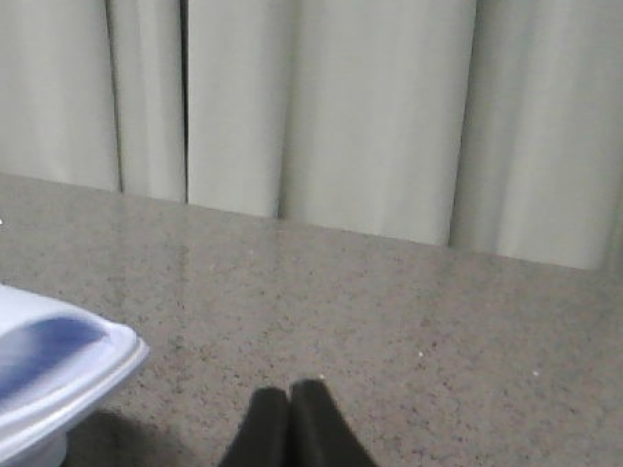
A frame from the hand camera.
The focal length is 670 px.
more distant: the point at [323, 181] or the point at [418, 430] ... The point at [323, 181].
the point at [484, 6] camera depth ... 23.1 inches.
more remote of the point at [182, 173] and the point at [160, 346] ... The point at [182, 173].
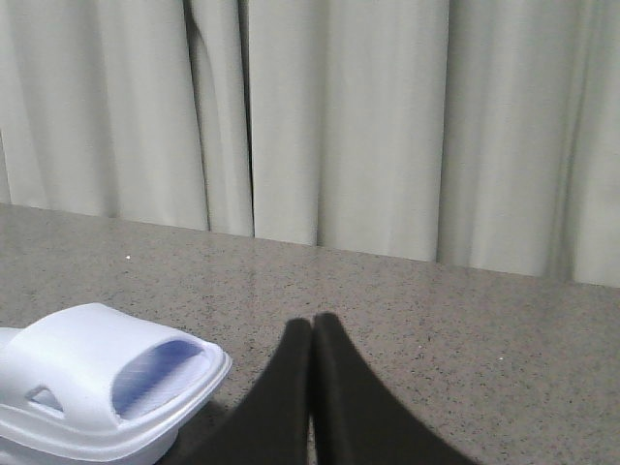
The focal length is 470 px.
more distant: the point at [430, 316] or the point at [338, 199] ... The point at [338, 199].
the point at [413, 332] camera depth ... 19.0 inches.
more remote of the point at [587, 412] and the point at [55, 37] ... The point at [55, 37].
